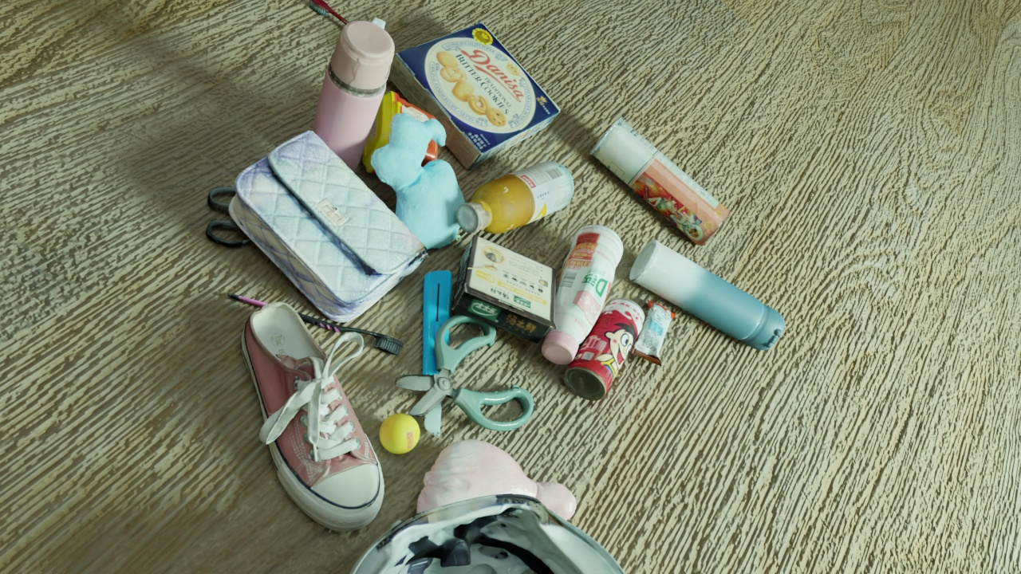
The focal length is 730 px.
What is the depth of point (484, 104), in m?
1.004
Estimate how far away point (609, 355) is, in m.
0.859
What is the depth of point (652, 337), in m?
0.934
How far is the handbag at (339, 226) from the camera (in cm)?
79.7
